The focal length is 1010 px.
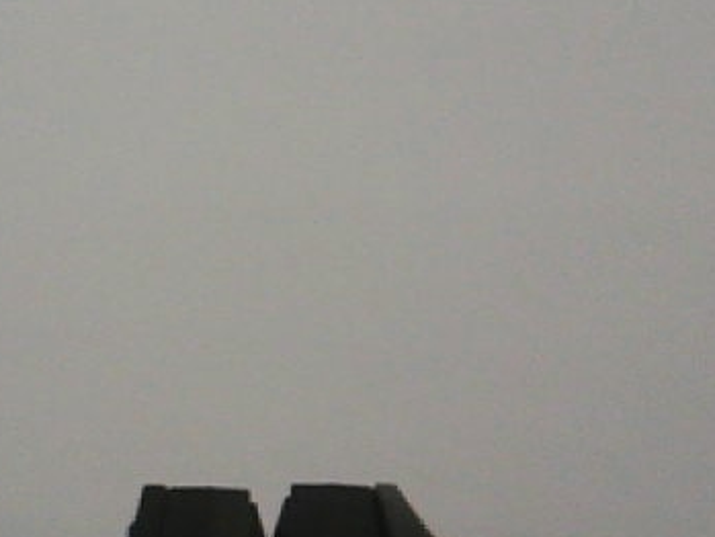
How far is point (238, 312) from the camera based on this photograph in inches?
30.43

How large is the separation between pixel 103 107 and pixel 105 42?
4.8cm

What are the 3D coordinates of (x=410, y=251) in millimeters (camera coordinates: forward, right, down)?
(762, 40, -13)

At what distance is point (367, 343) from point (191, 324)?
137 mm

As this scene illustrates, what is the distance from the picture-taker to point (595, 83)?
29.09 inches

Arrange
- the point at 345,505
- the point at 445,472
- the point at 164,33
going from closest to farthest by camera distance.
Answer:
the point at 345,505, the point at 164,33, the point at 445,472

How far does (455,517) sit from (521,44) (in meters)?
0.36

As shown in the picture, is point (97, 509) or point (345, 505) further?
point (97, 509)

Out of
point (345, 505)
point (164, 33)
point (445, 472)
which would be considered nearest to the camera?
point (345, 505)

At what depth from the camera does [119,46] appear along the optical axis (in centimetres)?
73.6

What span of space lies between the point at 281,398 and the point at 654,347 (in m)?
0.28

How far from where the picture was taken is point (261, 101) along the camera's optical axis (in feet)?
2.44

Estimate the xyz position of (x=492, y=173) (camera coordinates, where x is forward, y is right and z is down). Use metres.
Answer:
(0.751, 0.098, -0.069)

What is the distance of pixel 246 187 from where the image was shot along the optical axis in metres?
0.75

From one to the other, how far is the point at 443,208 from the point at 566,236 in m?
0.09

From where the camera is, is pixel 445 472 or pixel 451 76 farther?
pixel 445 472

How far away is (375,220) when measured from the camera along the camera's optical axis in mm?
759

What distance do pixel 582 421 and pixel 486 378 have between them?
0.08m

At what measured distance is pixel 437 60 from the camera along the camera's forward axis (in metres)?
0.74

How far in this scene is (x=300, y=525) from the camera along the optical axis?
0.10 metres

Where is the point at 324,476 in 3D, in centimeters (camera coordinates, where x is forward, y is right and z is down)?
(75.7, -2.4, 15.7)

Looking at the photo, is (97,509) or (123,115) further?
(97,509)

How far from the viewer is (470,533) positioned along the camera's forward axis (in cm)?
80.6
